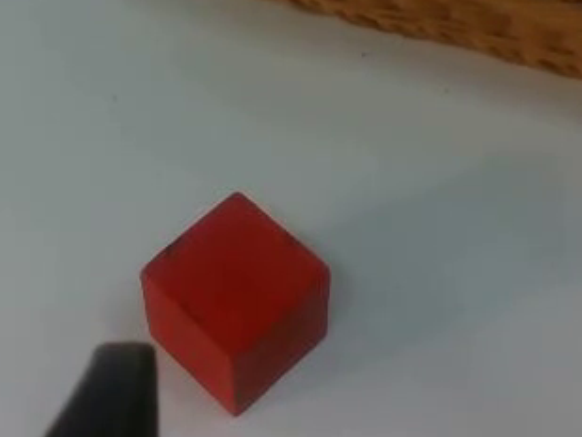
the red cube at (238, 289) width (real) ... 6.2 centimetres.
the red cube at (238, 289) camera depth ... 40.0 centimetres.
